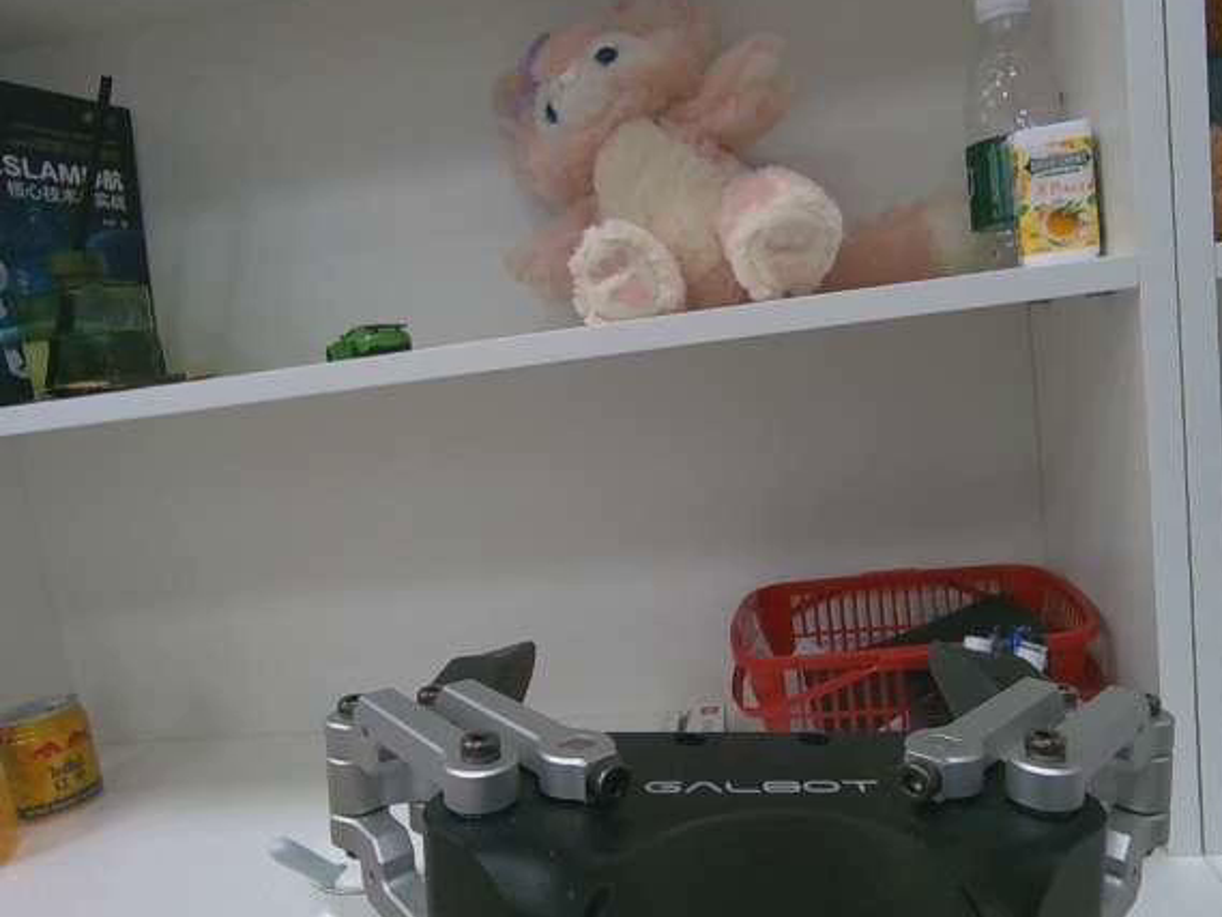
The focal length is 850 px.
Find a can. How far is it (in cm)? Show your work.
Pixel: (48, 754)
Endpoints: (35, 703), (66, 807)
Span in the image = sqrt((66 - 35)^2 + (807 - 703)^2) = 109 px
True span: about 9.4 cm
Distance from the camera = focal length * true span / span in the image = 850 * 9.4 / 109 = 73.3 cm
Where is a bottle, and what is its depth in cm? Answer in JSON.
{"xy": [1004, 112], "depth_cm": 52.8}
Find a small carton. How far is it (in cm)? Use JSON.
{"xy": [1057, 190], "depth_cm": 48.3}
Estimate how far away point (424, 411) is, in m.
0.76
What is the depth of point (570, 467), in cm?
75.0
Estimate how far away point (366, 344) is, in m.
0.56
